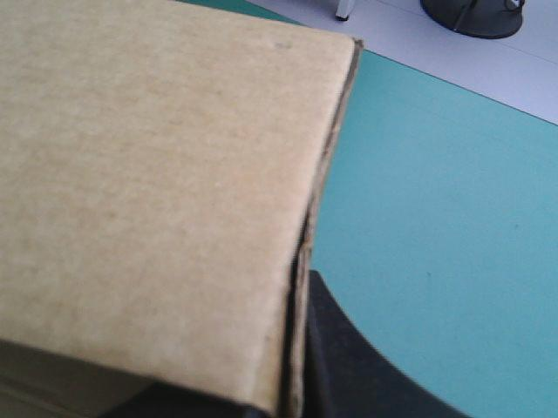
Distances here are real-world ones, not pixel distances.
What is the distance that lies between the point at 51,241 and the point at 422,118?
36.2 cm

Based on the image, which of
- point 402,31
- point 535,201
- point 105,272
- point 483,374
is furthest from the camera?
point 402,31

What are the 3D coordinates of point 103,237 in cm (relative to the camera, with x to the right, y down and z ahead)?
(-3.3, 0.9, 8.1)

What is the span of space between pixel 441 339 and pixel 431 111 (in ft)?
0.696

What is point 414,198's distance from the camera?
33.3 cm

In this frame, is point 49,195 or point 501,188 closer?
point 49,195

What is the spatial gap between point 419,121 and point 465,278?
0.152 m

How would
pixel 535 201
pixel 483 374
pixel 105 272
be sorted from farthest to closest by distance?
pixel 535 201
pixel 483 374
pixel 105 272

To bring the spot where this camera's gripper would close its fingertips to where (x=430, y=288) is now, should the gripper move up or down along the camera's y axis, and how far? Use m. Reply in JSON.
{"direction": "down", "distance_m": 0.034}

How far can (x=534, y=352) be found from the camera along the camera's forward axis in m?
0.269

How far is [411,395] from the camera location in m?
0.065

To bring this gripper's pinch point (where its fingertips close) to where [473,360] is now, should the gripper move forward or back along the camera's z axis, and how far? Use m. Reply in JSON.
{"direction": "forward", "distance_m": 0.140}

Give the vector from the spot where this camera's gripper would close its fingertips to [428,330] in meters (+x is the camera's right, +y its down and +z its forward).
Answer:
(0.092, 0.056, 0.148)

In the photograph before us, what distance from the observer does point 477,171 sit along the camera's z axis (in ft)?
1.171

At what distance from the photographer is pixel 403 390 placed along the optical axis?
2.63 inches

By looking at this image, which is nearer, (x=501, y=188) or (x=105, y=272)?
(x=105, y=272)

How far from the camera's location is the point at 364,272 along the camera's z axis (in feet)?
0.954

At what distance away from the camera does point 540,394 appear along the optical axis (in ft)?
0.833

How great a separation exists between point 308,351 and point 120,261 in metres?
0.039

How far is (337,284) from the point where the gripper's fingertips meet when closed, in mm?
168

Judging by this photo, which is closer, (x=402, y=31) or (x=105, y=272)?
(x=105, y=272)

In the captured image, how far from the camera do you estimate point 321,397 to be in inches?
2.54

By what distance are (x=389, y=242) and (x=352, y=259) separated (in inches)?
1.27

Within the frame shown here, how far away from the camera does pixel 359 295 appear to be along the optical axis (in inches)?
11.02

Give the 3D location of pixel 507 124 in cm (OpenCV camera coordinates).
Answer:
(20.9, -5.8, 39.6)

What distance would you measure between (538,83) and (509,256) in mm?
224

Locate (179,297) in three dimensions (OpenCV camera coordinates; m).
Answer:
(-0.017, 0.019, 0.074)
